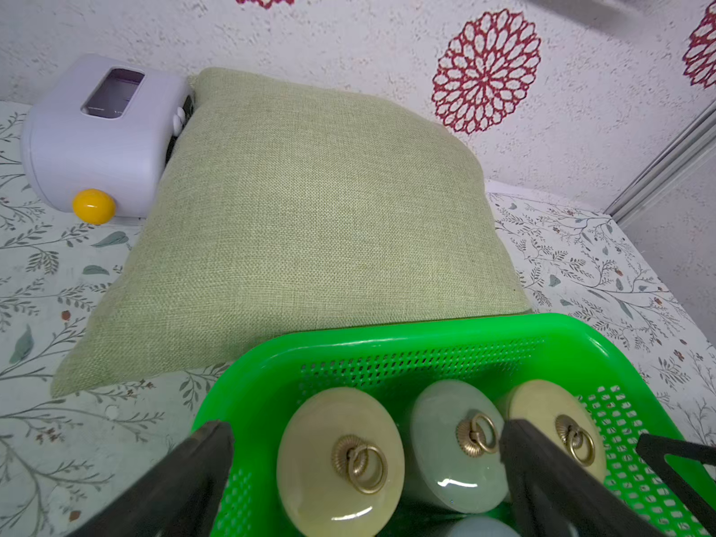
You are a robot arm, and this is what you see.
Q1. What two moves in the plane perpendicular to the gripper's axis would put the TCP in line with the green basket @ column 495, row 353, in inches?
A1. 4.4 in to the right, then 4.2 in down

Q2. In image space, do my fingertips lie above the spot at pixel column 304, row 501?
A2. yes

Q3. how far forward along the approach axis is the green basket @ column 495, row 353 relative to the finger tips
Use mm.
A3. about 153 mm

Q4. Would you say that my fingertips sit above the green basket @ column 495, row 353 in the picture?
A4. no

